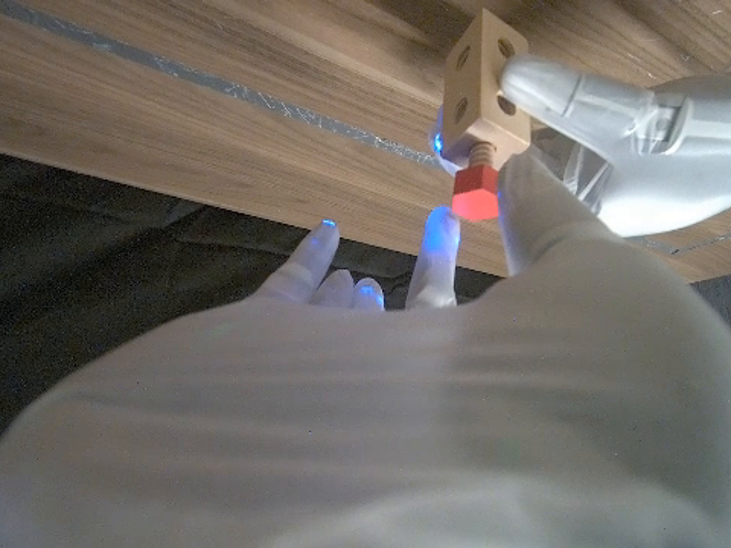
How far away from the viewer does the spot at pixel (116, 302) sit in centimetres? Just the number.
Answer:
48.5
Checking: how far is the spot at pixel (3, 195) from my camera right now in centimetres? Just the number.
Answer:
46.9
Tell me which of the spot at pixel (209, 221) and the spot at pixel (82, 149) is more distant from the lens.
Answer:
spot at pixel (209, 221)
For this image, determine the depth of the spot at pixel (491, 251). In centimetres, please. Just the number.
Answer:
64.8
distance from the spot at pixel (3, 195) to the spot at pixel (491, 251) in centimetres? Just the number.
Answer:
72.9
